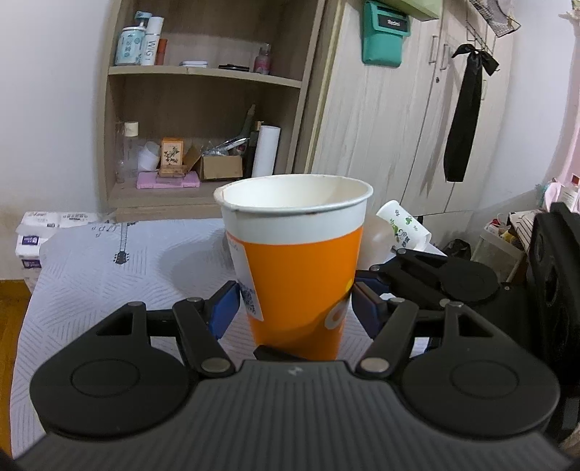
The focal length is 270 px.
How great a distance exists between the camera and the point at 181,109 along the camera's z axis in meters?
0.766

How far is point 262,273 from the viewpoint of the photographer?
112mm

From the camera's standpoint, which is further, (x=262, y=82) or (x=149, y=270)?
(x=262, y=82)

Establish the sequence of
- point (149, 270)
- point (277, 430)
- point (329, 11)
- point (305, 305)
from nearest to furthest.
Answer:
point (277, 430) < point (305, 305) < point (149, 270) < point (329, 11)

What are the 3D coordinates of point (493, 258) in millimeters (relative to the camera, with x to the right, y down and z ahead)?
(837, 150, 897)

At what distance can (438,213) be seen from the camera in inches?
43.01

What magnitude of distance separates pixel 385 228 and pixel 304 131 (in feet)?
1.463

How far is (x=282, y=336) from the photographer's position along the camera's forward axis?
124 mm

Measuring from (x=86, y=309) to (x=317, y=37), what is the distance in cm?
72.0

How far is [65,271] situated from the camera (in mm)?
216

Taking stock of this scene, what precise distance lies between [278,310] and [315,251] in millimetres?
34

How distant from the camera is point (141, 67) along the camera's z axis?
0.448 m

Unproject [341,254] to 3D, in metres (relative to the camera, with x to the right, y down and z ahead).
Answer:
(0.020, 0.013, 0.112)

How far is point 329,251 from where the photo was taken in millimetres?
108

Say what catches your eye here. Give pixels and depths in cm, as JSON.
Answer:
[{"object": "grey patterned tablecloth", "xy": [102, 268], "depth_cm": 23.9}, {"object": "wardrobe", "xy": [399, 109], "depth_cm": 70.7}, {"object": "white floral cup", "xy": [402, 228], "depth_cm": 38.5}]

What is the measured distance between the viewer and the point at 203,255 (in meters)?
0.307

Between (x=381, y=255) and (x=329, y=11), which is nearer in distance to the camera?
(x=381, y=255)

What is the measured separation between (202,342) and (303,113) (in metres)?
0.683
